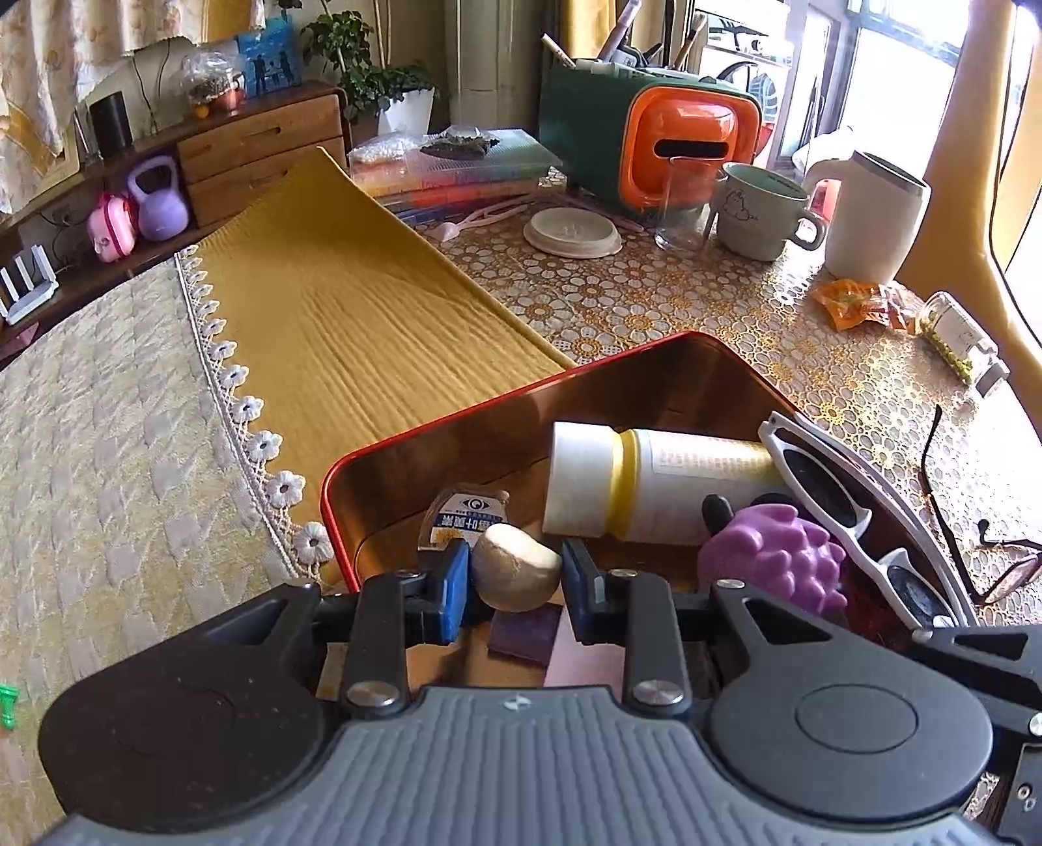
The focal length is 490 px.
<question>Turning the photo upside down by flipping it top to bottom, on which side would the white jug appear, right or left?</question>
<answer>Right</answer>
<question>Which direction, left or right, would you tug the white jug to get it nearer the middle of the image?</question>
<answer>Left</answer>
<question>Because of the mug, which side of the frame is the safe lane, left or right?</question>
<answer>Left</answer>
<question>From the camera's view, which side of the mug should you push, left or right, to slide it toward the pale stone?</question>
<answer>Right</answer>
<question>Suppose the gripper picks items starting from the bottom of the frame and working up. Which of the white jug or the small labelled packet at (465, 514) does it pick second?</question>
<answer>The white jug</answer>
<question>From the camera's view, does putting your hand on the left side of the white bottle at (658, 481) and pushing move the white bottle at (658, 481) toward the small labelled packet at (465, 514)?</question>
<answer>No</answer>
